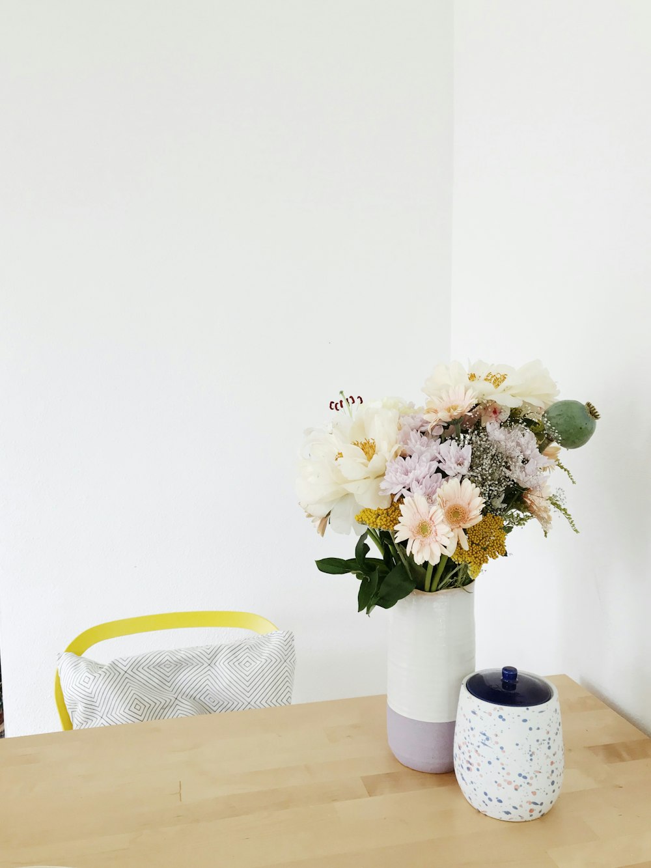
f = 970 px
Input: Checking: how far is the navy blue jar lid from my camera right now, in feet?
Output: 3.7 feet
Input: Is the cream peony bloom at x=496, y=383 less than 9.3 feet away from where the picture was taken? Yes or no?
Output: yes
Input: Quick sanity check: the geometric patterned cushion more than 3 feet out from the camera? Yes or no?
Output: yes
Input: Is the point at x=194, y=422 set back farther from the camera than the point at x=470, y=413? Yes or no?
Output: yes
